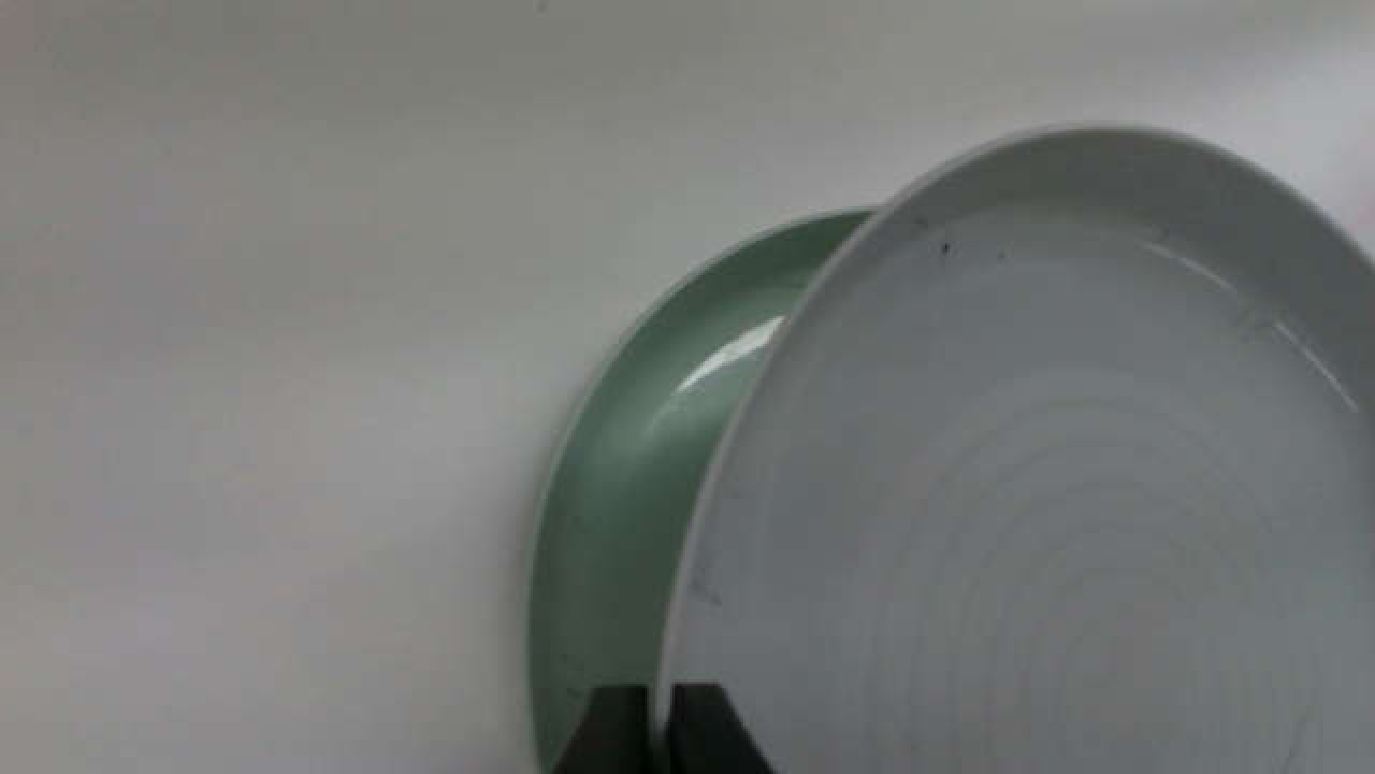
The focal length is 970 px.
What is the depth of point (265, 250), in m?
0.202
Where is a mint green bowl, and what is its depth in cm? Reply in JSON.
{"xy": [667, 394], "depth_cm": 21.5}
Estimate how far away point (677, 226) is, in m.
0.220
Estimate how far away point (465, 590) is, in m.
0.197
